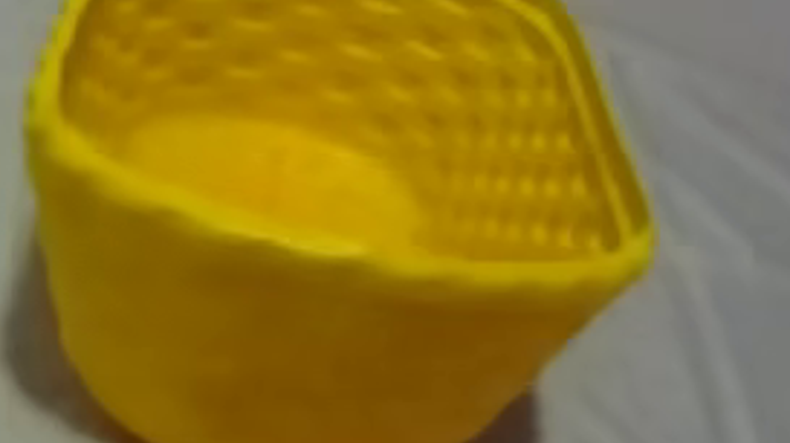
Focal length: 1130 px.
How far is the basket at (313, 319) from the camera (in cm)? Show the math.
True size: about 16.3 cm
Edge pixels: (25, 107), (618, 295)
Size in pixels = sqrt((618 - 25)^2 + (295 - 107)^2) = 622 px
Depth = focal length * true size / size in pixels = 1130 * 16.3 / 622 = 29.6 cm
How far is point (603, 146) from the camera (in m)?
0.36
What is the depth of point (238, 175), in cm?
45.3
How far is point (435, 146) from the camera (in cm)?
46.3
